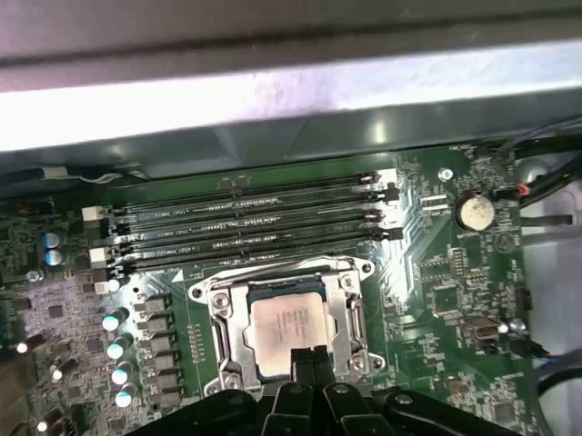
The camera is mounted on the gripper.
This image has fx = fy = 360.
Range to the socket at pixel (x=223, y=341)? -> The socket at pixel (x=223, y=341) sits about 19.4 centimetres away.
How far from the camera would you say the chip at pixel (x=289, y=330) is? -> It's roughly 19.3 centimetres from the lens.
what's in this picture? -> A wrist-camera view of a green circuit board inside a metal case, with a black gripper reaching in over a square metal-topped chip in a silver frame.
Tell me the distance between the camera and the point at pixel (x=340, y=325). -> About 19.6 centimetres from the camera.
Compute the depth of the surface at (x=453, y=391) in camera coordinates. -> It's roughly 21.1 centimetres from the lens.
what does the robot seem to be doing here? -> It looks like it's working on the processor, either installing or removing it.
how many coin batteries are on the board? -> There is one coin battery.
